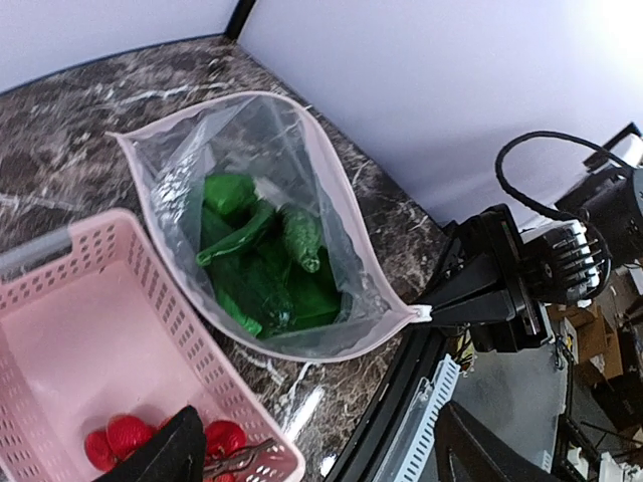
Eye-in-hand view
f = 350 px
What's the z-distance of pixel (x=135, y=212) from the camera? Roughly is fine. Answer: 39 cm
how far away is the pink basket seen at (x=121, y=301) from pixel (x=121, y=346)
Roughly is fine. Answer: 5 cm
between pixel (x=566, y=146) and the pink basket seen at (x=121, y=301) which is further from camera Answer: pixel (x=566, y=146)
camera to pixel (x=522, y=301) distance pls
Roughly is fine. Answer: 19 cm
farther from camera: pixel (x=121, y=346) or pixel (x=443, y=394)? Answer: pixel (x=443, y=394)
